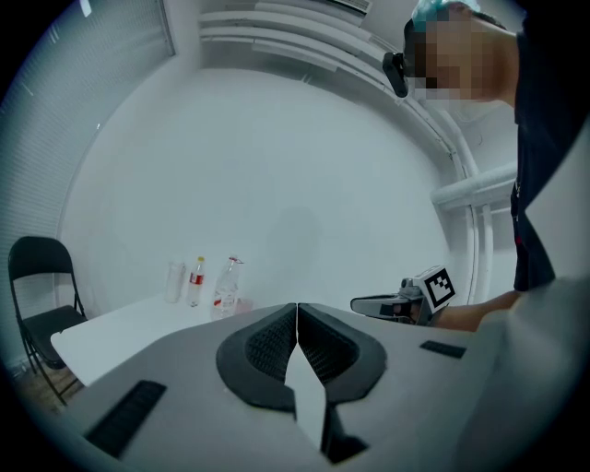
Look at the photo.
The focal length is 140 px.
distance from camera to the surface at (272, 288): 675 millimeters
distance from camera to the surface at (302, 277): 717 millimeters
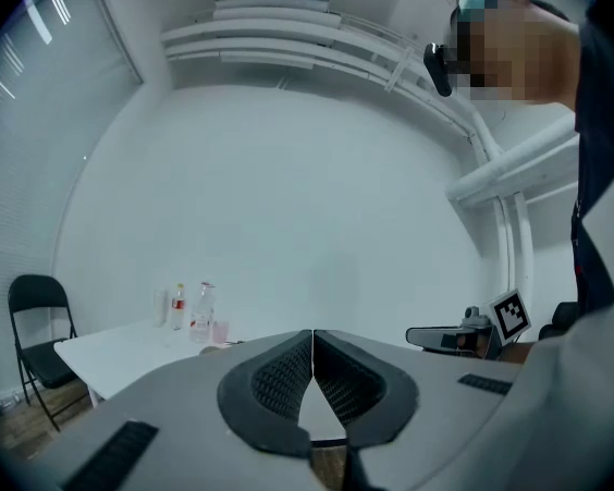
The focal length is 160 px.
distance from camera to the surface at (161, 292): 675 millimeters
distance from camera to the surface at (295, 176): 969 millimeters
